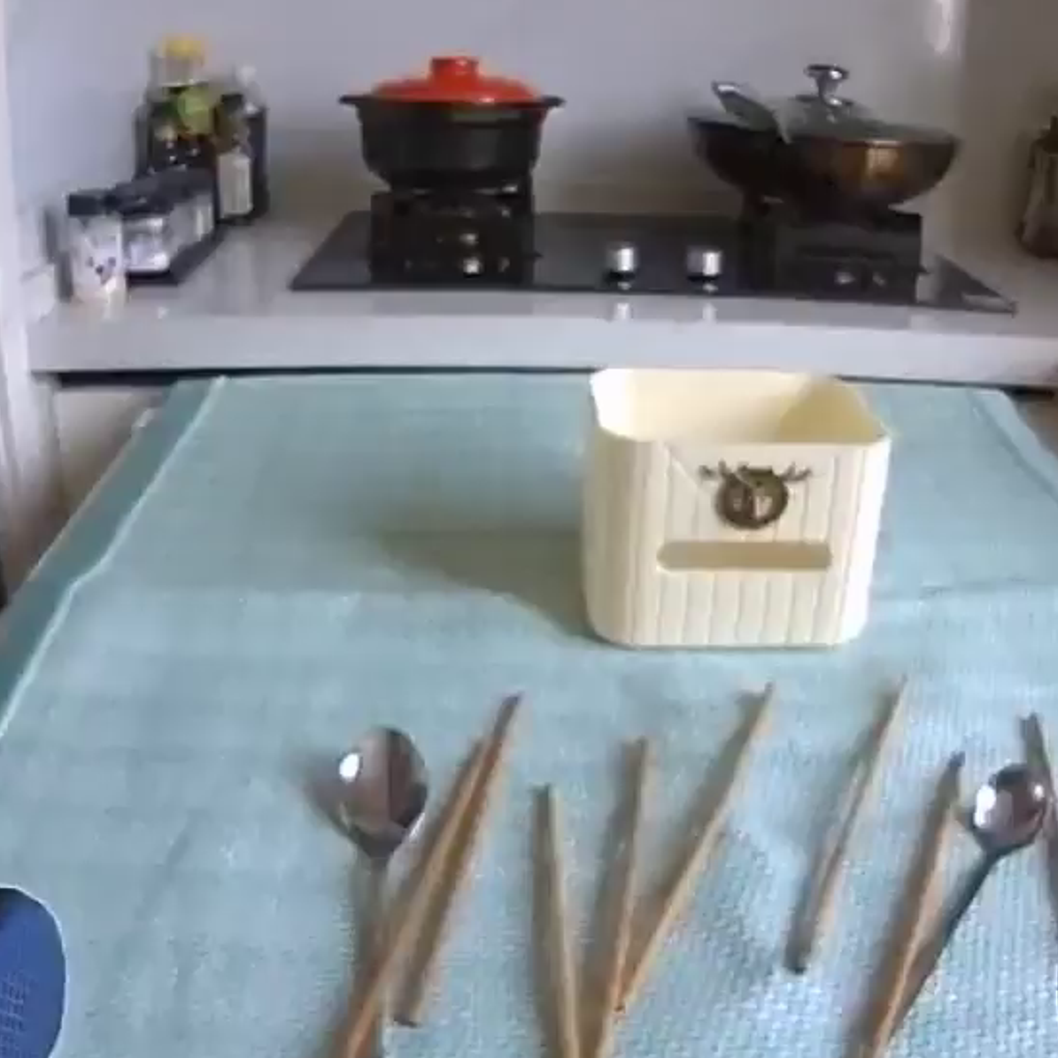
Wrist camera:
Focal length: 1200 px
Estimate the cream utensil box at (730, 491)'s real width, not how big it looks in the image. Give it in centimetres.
~16.4cm

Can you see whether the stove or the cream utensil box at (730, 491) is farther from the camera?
the stove

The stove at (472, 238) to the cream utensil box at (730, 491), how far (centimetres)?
~75.4cm

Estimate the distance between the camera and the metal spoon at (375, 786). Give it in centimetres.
~53.0cm

